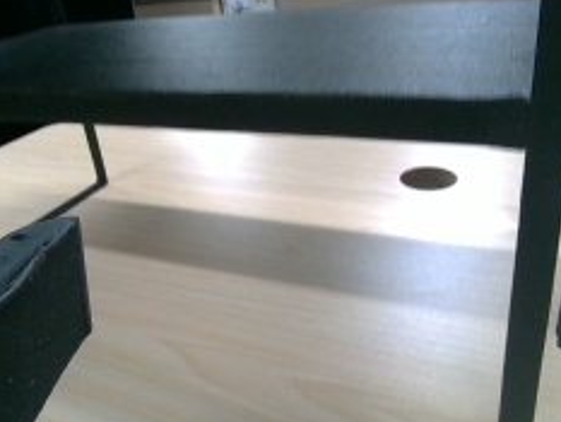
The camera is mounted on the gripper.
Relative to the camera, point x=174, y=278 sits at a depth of 43cm.
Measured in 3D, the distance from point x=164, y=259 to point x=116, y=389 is 15cm.
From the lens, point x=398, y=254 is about 43cm away.
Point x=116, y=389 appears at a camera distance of 33cm.
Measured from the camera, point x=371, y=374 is 32cm away.
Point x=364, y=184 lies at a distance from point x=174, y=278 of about 23cm.
